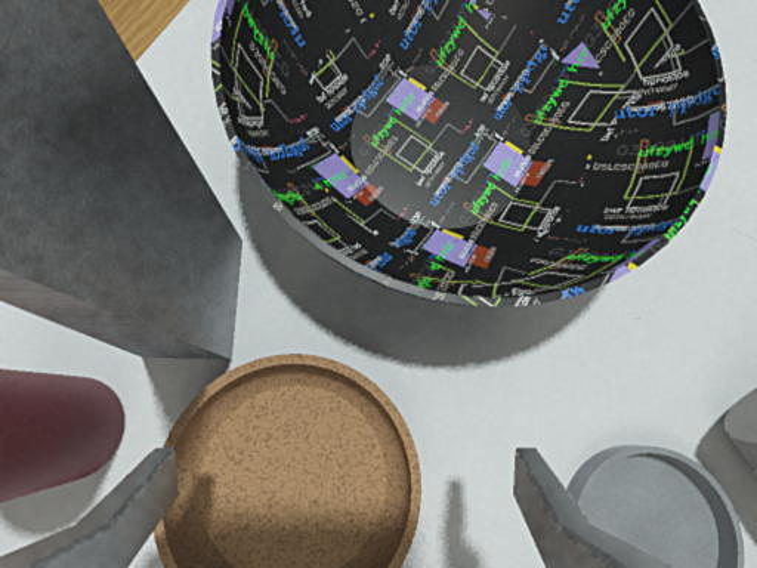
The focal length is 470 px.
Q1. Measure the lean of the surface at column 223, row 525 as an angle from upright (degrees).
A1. 90

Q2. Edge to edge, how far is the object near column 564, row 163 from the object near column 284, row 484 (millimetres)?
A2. 34

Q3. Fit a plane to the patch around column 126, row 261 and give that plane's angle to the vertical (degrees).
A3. 0

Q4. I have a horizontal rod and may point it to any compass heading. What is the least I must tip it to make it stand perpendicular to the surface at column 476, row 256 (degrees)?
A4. 46

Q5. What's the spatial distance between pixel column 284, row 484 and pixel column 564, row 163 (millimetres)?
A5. 169

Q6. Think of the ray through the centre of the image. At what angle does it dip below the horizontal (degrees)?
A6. 75

